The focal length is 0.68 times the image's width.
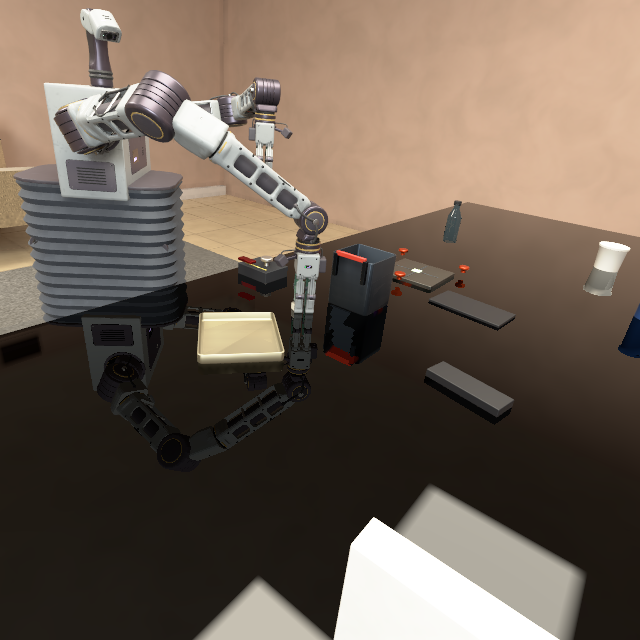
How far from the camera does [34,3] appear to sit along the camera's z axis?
3.786 meters

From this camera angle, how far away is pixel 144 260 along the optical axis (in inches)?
55.46

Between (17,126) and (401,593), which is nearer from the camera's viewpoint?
(401,593)

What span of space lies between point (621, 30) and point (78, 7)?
450.9cm

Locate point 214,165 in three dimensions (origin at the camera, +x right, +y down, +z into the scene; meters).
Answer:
(-1.389, -2.034, 5.828)

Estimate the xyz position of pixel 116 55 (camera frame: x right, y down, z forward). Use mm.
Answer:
(-2039, -2651, 4437)

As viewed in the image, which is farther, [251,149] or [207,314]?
[251,149]

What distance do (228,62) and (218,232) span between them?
2.463 m

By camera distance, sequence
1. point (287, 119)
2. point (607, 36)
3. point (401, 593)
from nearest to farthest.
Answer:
point (401, 593)
point (607, 36)
point (287, 119)

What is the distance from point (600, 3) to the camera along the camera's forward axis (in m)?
3.157

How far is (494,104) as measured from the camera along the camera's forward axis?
3759mm

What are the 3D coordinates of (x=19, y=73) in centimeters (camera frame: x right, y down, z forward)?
(-262.4, -215.2, 386.6)

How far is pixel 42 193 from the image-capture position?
128.5 cm

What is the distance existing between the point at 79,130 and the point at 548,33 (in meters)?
3.730

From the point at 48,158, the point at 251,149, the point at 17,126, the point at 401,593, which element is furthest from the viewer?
the point at 251,149

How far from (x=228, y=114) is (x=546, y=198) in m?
3.091

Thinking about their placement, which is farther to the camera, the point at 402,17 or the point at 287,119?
the point at 287,119

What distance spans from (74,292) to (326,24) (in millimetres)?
4281

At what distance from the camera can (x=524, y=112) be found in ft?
11.951

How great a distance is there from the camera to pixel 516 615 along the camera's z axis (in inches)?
13.60

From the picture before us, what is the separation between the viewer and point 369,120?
14.732 feet

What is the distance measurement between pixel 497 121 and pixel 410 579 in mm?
4174

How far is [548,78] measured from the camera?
136.80 inches
